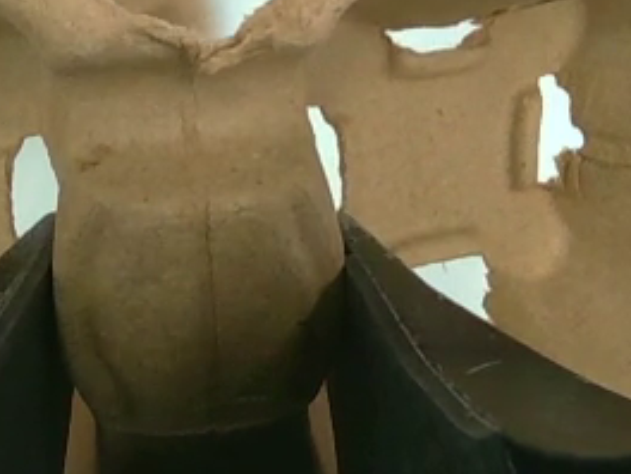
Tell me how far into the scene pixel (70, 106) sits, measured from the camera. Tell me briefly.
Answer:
Around 11.1cm.
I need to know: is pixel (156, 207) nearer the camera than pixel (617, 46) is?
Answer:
yep
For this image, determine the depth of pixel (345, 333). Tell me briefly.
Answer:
Roughly 12.2cm.
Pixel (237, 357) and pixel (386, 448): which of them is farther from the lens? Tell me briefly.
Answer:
Farther: pixel (237, 357)
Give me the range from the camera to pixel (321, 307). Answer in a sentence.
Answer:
The depth is 12.5cm.
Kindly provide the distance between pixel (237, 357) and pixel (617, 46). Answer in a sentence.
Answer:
I get 8.9cm.
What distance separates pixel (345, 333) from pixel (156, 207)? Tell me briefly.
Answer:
2.9cm
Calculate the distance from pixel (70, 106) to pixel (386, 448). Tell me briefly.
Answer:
roughly 5.4cm
